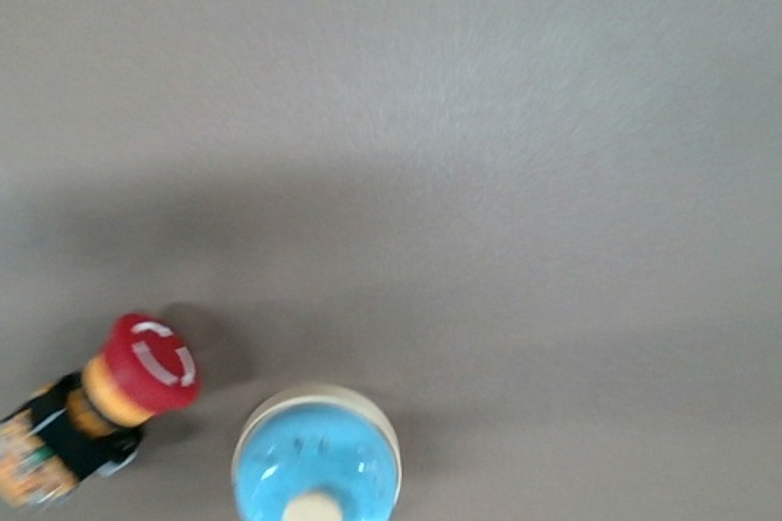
Seen from the camera, the red-capped button located at (146, 356) lies at a depth of 21.5 centimetres.
To grasp the red-capped button located at (146, 356), the gripper must open about 3.7 centimetres.
